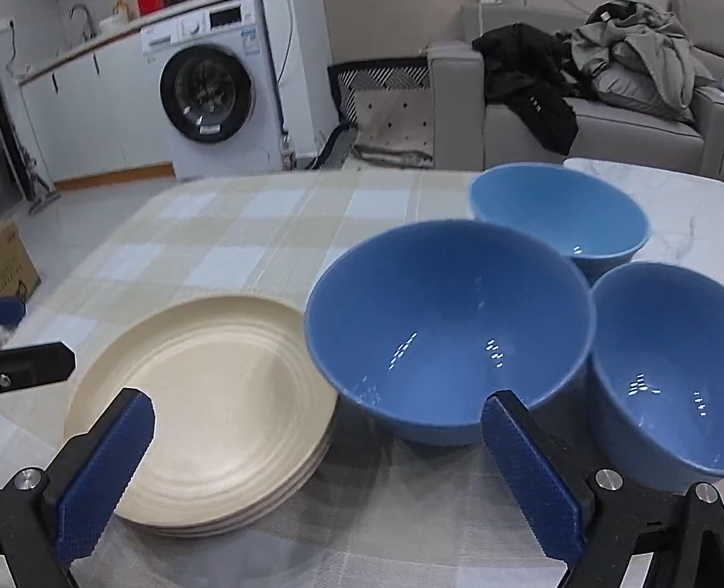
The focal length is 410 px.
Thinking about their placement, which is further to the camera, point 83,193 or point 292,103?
point 83,193

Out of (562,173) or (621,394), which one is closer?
(621,394)

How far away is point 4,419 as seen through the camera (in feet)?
0.901

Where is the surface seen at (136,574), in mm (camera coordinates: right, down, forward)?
(-145, 194, 192)

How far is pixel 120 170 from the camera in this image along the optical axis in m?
2.234

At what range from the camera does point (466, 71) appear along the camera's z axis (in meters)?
1.334

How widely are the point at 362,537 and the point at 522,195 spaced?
14.76 inches

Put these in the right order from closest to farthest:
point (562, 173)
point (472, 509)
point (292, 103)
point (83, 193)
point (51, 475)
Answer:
point (51, 475)
point (472, 509)
point (562, 173)
point (292, 103)
point (83, 193)

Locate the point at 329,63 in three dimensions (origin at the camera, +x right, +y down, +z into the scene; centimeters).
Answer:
(-16.0, -133.5, 206.9)

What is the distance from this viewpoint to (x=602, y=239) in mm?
371

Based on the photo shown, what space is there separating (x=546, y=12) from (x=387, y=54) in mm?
981

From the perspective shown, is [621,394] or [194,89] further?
[194,89]

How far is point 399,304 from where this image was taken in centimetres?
32.4

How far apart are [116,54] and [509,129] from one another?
210.7 cm

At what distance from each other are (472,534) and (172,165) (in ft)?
8.087

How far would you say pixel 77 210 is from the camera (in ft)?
6.681

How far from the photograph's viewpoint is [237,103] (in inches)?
67.74

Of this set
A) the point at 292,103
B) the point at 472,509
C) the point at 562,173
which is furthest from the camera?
the point at 292,103

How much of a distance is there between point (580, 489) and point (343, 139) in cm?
236.5

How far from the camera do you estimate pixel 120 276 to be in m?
0.474

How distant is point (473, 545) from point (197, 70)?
85.69 inches

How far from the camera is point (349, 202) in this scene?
1.865ft

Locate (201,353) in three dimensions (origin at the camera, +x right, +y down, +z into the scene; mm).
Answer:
(-142, 54, 338)
